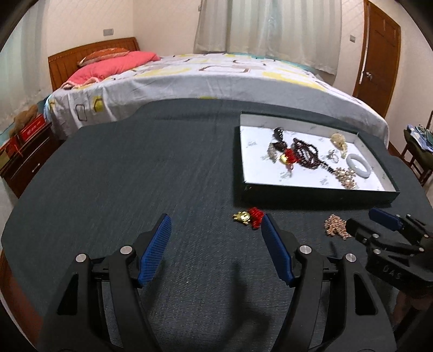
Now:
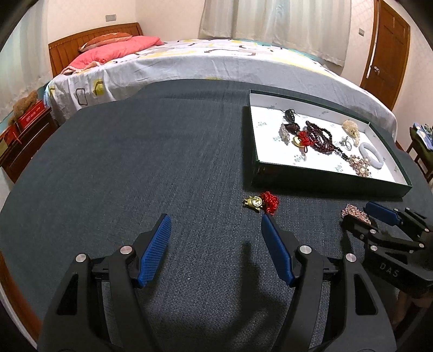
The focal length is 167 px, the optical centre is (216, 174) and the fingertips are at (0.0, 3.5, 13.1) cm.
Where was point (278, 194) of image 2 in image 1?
[264, 209]
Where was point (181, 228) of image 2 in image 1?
[180, 240]
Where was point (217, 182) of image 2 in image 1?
[210, 199]
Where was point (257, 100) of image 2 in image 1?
[247, 120]
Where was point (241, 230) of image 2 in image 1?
[231, 241]
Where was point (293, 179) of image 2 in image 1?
[277, 196]
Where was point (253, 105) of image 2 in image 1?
[244, 125]
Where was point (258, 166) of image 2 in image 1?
[246, 186]
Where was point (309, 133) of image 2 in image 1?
[296, 150]
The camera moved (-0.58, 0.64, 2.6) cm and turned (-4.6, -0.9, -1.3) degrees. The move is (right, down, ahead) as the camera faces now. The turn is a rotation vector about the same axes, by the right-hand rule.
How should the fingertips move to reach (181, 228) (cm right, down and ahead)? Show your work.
In image 1: (180, 240)
Lens distortion: small
Corrected for the turn = (180, 240) rotated by (4.6, 0.9, 1.3) degrees = (182, 224)
Shift in y = 224 − 228 = -4 px, too small to triangulate
Depth by eye ≈ 14.7 cm
Right of the camera ≈ -3.3 cm
Down from the camera ≈ 5.0 cm
From the fingertips = (right, down, depth) − fingertips = (-3.3, 5.0, 14.7) − (0.0, 3.5, 13.1) = (-3.3, 1.5, 1.6) cm
Would closing now pinch that exact spot? no
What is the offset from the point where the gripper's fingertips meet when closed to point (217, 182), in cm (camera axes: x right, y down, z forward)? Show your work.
In image 1: (210, 199)
Lens distortion: small
Corrected for the turn = (210, 199) rotated by (4.6, 0.9, 1.3) degrees = (212, 185)
Shift in x = 212 − 217 = -5 px, too small to triangulate
Depth by eye ≈ 18.6 cm
Right of the camera = (x − centre x) × depth / focal length = (217 − 216) × 18.6 / 167 = 0.1 cm
Down from the camera = (y − centre y) × depth / focal length = (182 − 174) × 18.6 / 167 = 0.9 cm
From the fingertips = (right, down, depth) − fingertips = (0.1, 0.9, 18.6) − (0.0, 3.5, 13.1) = (0.1, -2.6, 5.5) cm
Would closing now pinch that exact spot? no
